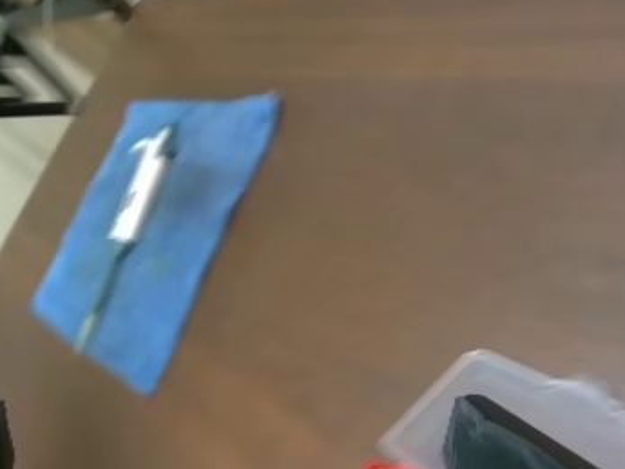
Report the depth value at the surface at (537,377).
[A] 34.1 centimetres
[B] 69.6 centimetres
A
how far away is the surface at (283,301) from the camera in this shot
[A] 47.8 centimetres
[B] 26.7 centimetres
A
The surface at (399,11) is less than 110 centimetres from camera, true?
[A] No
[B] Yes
B
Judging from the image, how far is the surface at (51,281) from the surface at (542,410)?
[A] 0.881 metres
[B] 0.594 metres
B
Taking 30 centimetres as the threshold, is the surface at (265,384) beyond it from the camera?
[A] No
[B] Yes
B
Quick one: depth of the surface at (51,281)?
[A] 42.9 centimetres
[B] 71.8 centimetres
B
